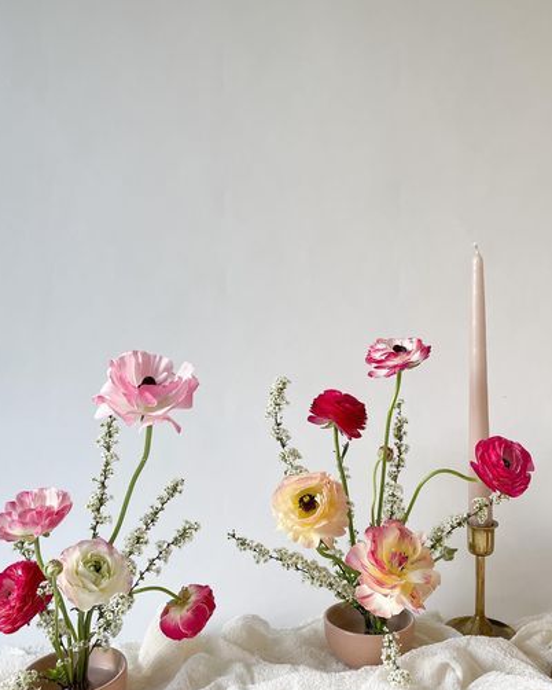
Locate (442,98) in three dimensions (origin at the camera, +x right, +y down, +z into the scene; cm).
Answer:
(21, -31, 100)

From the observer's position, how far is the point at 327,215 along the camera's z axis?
39.0 inches

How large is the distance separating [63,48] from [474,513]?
704mm

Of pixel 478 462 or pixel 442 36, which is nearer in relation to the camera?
pixel 478 462

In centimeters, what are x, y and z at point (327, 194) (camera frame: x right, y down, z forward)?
(6, -19, 99)

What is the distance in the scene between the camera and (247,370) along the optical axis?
99cm

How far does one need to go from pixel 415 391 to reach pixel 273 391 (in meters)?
0.30

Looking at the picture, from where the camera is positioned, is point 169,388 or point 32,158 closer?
point 169,388

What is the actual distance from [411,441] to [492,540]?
8.1 inches

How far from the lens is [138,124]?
965 mm

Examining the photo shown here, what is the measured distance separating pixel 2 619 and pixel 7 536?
65mm

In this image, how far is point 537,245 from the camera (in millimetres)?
1002

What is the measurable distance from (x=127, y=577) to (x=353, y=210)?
55cm

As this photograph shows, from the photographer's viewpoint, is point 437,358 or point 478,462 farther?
point 437,358

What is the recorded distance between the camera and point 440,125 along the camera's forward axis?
997 millimetres

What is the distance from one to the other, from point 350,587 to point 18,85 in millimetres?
681

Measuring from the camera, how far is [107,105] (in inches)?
37.8

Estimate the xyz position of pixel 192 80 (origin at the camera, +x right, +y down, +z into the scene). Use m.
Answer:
(-0.10, -0.32, 0.97)

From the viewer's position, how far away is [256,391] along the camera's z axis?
989 millimetres

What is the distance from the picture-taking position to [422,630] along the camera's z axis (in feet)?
2.77

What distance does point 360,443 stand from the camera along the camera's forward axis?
1.00m
